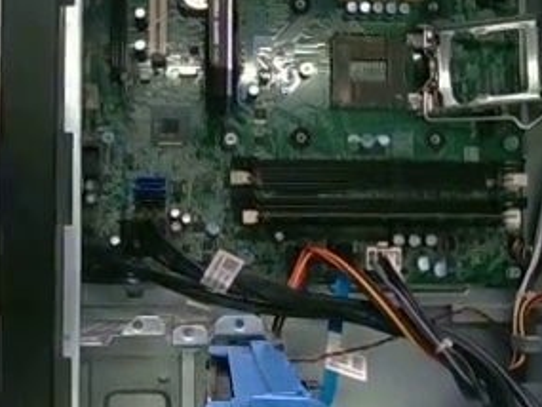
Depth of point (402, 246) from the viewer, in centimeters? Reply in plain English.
Point (402, 246) appears at a camera distance of 41.6 cm.
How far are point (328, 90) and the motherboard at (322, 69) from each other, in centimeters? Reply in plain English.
The distance separating point (328, 90) and the motherboard at (322, 69) is roughly 1.2 cm.
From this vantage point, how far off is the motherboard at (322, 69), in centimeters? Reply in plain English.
The estimated depth of the motherboard at (322, 69) from the camera is 42.6 cm.
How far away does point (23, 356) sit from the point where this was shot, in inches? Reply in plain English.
From where the picture was taken, point (23, 356) is about 9.5 in away.
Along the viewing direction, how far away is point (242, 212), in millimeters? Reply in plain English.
The range from the camera to point (242, 212) is 393 mm.
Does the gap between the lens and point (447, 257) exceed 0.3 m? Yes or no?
yes
